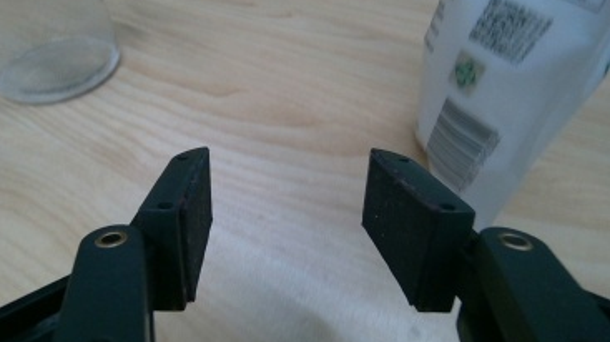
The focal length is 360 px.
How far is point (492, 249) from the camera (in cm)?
6.6
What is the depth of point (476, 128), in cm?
13.0
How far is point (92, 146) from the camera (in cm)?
18.3
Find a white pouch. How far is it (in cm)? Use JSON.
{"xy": [517, 52], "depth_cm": 11.2}
